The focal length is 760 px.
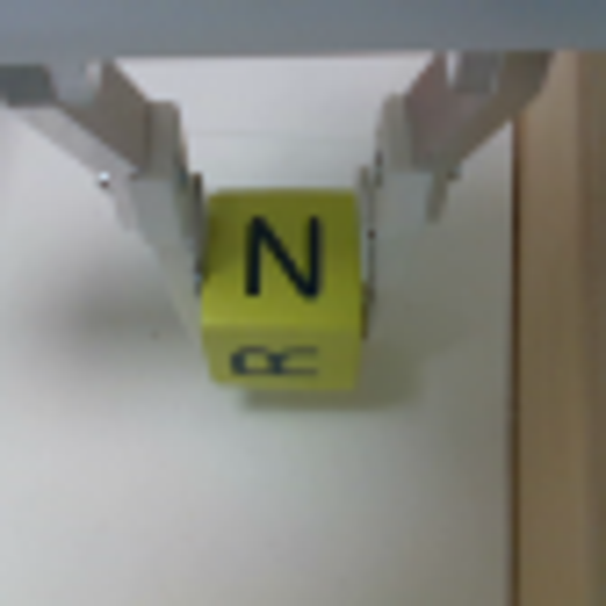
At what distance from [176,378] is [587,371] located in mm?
113

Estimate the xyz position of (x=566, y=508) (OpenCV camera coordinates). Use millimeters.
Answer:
(47, 38, 141)

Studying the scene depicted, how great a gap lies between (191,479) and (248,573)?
0.092 ft

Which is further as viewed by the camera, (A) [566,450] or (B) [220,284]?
(B) [220,284]

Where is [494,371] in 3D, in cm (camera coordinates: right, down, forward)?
(5.0, 1.8, 20.7)

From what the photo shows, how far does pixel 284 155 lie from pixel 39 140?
8.0 centimetres

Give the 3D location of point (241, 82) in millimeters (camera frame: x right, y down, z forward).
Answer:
(-23, -74, 253)

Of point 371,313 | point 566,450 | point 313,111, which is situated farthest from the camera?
point 313,111

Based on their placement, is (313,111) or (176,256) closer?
(176,256)

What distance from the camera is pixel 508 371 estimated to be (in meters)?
0.21

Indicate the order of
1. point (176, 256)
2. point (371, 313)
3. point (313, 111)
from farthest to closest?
point (313, 111) > point (371, 313) > point (176, 256)

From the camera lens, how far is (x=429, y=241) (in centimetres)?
22.7

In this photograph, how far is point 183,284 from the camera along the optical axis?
18.7 centimetres

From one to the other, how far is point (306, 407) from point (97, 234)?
8.4 centimetres

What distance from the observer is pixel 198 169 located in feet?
0.78

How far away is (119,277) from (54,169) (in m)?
0.05

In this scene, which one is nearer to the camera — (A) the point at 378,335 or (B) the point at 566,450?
(B) the point at 566,450

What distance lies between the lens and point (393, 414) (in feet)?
0.67

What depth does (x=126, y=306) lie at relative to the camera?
0.22 meters

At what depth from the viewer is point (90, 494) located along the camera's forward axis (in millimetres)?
196

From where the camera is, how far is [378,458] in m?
0.20

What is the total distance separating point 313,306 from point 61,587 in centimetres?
9.2

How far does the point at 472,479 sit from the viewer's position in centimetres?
19.4
